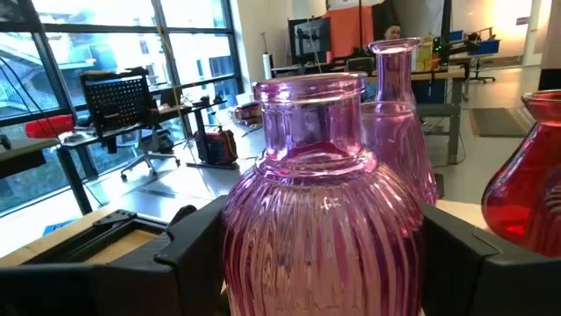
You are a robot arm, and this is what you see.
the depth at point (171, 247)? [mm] 64 millimeters
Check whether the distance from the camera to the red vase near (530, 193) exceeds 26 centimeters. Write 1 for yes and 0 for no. 0
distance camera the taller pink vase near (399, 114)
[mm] 188 millimeters
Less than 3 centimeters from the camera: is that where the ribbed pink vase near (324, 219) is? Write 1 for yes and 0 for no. 0
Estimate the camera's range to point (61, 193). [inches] 117.8 inches
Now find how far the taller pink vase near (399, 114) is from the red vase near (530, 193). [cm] 9.6 centimeters
